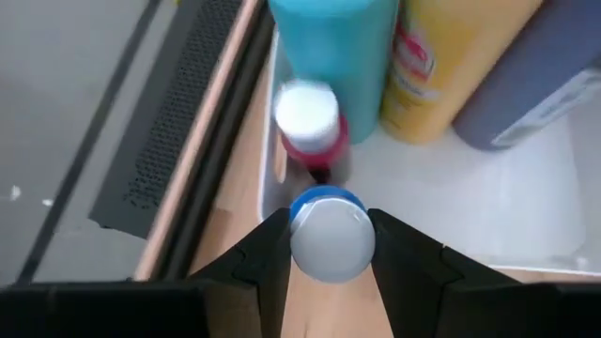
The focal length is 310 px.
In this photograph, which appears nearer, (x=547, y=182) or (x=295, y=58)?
(x=295, y=58)

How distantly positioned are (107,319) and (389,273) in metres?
0.068

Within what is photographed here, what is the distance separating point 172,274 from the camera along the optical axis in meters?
0.205

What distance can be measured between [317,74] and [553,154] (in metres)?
0.168

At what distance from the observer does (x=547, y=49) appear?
0.373 ft

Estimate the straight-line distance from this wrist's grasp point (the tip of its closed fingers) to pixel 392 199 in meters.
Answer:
0.102

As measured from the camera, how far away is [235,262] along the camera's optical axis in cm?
6.8

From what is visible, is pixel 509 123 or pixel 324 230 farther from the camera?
pixel 509 123

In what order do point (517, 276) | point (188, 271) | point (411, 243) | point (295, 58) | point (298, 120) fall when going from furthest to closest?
1. point (188, 271)
2. point (517, 276)
3. point (295, 58)
4. point (298, 120)
5. point (411, 243)

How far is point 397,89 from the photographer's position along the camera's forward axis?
0.160 m

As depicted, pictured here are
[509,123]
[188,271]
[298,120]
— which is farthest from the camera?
[188,271]

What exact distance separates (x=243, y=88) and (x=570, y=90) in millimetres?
191

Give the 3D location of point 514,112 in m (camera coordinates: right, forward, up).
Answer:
(0.105, 0.150, 0.030)

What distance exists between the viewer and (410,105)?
16.5cm

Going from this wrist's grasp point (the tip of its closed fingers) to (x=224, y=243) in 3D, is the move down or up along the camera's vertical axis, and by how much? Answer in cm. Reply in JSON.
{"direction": "down", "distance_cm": 3.2}

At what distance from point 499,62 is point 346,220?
4.43 inches

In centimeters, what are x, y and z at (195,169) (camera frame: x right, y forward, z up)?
(-7.7, 21.9, 0.2)

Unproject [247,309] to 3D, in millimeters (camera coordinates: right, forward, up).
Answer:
(-10, 54, -24)

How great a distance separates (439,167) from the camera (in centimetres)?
20.0

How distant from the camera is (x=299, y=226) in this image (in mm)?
94

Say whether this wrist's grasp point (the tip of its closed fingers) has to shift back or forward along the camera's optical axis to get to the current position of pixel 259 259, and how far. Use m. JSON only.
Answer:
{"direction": "back", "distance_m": 0.041}

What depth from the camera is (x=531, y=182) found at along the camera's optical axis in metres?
0.190

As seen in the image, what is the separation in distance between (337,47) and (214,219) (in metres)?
0.151

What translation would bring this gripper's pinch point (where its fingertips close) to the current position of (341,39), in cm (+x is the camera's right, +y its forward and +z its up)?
(0.4, 0.4, 6.8)

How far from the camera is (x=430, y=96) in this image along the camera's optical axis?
0.151 m

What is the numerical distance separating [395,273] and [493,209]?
0.146 metres
